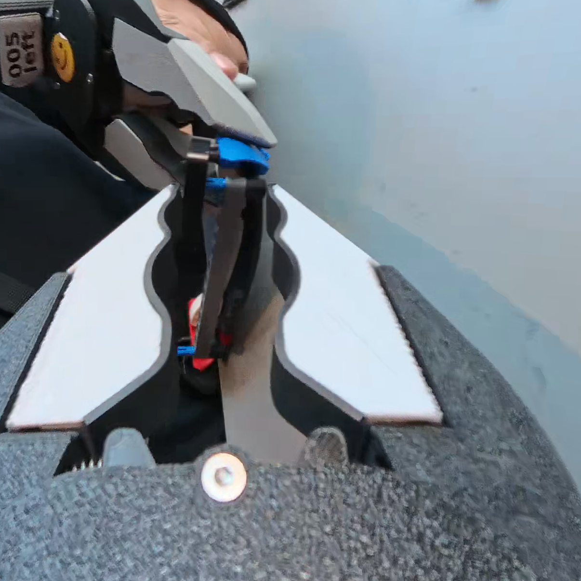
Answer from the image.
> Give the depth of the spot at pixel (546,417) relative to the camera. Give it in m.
It's about 0.122 m away.
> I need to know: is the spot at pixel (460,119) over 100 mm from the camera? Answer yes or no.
Yes
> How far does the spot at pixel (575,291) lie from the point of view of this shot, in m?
0.120 m, roughly.
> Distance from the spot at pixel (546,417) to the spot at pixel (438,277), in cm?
Estimated: 4.8 cm.
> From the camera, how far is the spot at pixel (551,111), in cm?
Roughly 12.8 cm from the viewpoint.
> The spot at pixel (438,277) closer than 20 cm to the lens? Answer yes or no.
Yes
